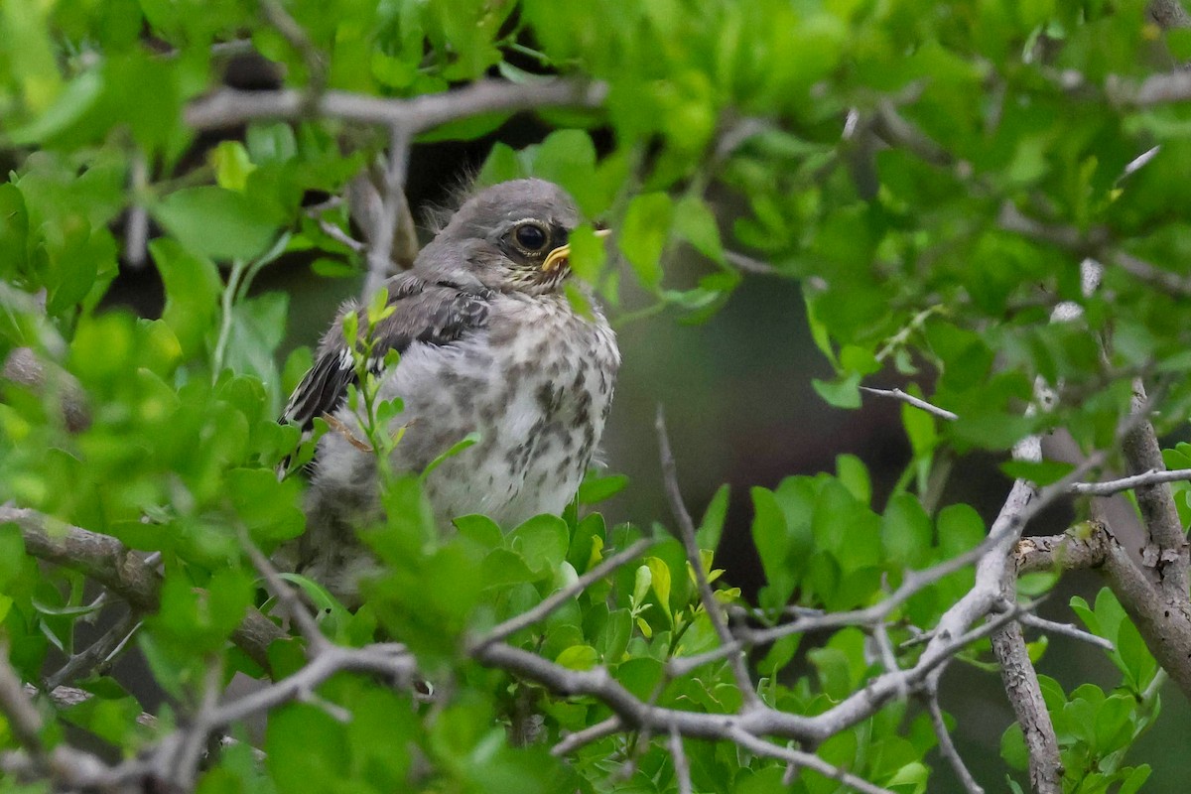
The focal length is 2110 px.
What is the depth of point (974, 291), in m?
0.446
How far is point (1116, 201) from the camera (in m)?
0.439
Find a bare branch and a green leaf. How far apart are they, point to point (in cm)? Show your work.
Bare branch: pixel (393, 108), depth ≈ 43.5 cm
Green leaf: pixel (216, 222), depth ≈ 43.1 cm
Difference in the image plane ≈ 4.3 cm
Depth difference = 43.5 - 43.1 = 0.4 cm
Total distance = sqrt(difference in the image plane^2 + depth difference^2) = sqrt(4.3^2 + 0.4^2) = 4.3 cm
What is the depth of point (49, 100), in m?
0.423
